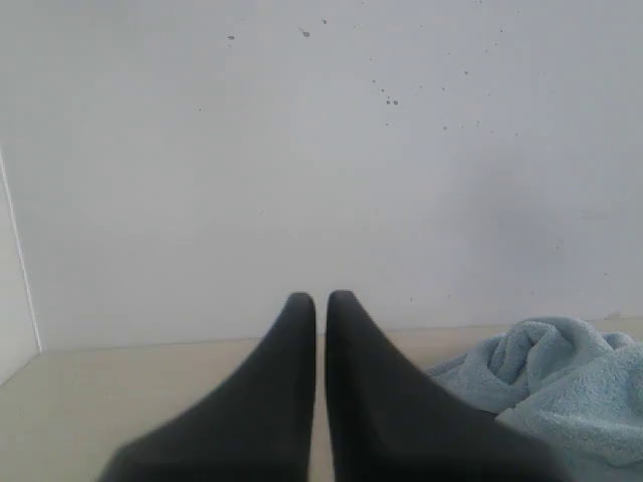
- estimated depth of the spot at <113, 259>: 0.70 m.
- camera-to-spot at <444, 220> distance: 0.68 m.
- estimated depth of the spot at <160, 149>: 0.66 m.
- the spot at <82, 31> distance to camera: 0.63 m.
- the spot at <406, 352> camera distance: 0.65 m.
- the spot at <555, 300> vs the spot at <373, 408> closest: The spot at <373, 408>.
